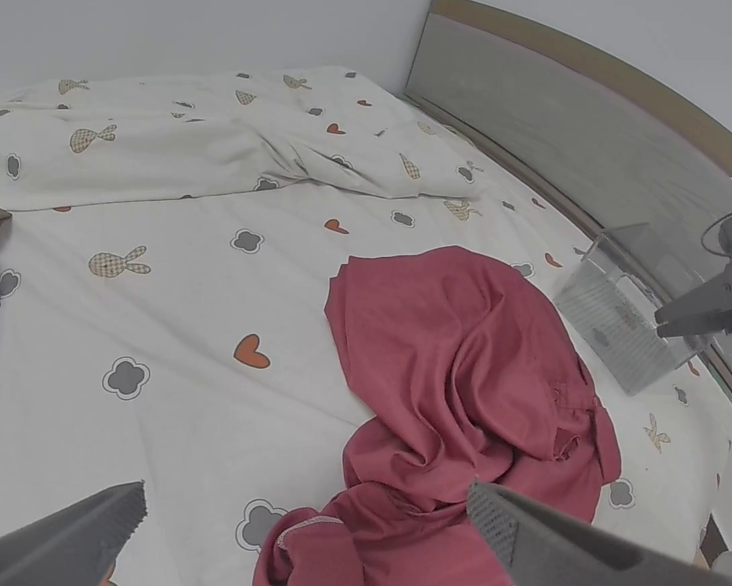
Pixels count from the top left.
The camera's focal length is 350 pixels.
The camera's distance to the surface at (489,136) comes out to 1.090 metres.
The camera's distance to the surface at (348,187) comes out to 0.631 metres.
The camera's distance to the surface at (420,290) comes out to 0.347 metres.
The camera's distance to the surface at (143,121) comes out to 0.491 metres.
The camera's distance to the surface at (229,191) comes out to 0.540 metres.
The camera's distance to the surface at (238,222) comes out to 0.495 metres.
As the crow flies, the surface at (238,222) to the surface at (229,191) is 0.084 metres.
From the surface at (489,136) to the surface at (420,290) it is 0.965 metres.
